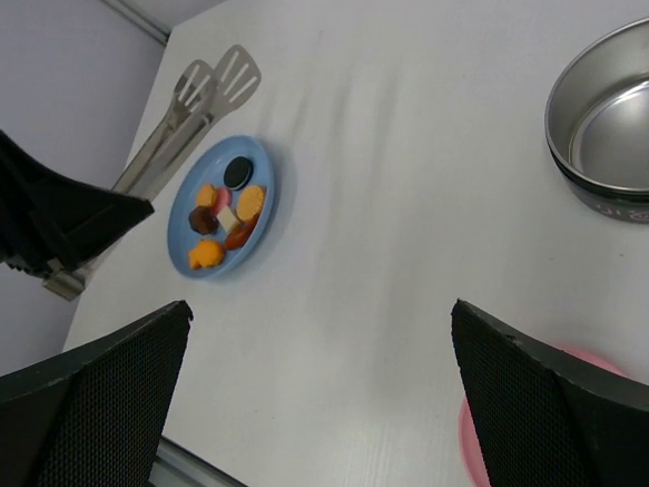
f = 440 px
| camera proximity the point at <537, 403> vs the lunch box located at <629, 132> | the point at <537, 403> |
